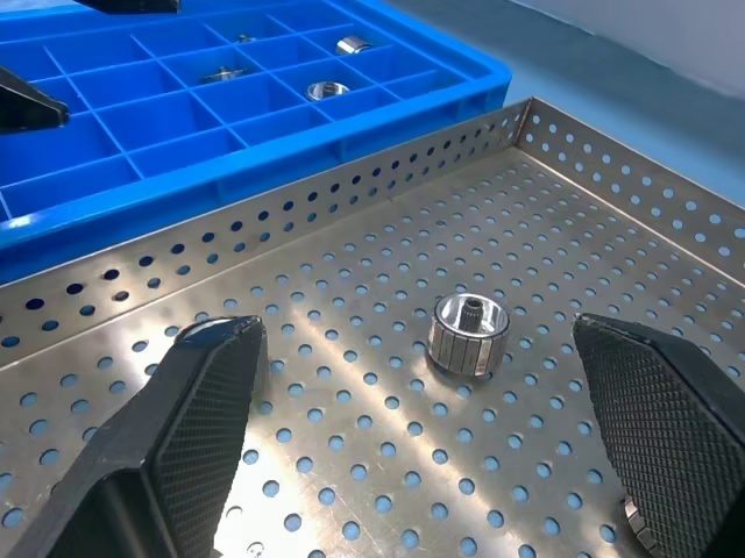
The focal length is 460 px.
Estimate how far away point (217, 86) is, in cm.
32.7
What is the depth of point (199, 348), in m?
0.076
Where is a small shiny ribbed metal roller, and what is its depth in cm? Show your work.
Pixel: (469, 328)
Edges: (461, 373), (475, 294)
Size in pixels = sqrt((475 - 461)^2 + (373 - 294)^2) = 80 px
Real size: about 3.8 cm
Distance from the camera = focal length * real size / size in pixels = 460 * 3.8 / 80 = 21.9 cm
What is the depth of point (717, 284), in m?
0.287
